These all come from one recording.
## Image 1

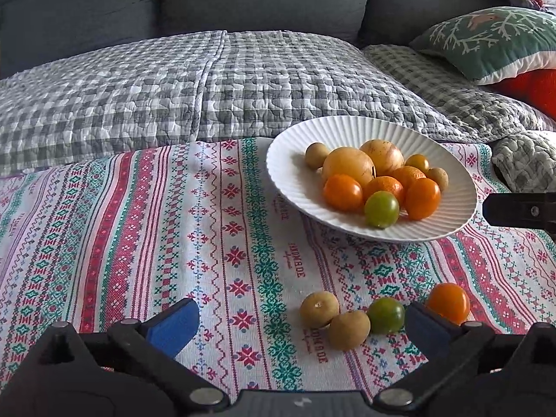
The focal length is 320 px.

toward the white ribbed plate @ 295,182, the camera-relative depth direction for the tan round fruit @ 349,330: farther
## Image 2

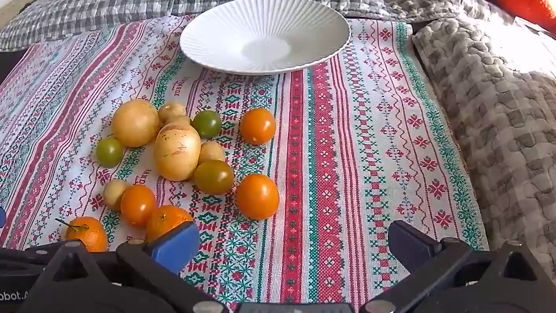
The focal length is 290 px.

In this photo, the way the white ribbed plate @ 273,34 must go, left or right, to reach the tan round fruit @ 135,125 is left.
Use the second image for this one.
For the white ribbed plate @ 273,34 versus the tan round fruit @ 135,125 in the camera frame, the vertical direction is up.
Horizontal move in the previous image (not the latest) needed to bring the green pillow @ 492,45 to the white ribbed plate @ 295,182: left.
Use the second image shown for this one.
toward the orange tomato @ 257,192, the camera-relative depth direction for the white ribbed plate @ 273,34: closer
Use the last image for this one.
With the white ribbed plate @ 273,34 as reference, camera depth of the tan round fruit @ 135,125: closer.
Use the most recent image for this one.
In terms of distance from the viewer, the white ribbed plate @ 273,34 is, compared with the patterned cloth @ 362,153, farther.
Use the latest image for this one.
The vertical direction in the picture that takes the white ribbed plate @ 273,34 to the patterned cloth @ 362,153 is down.
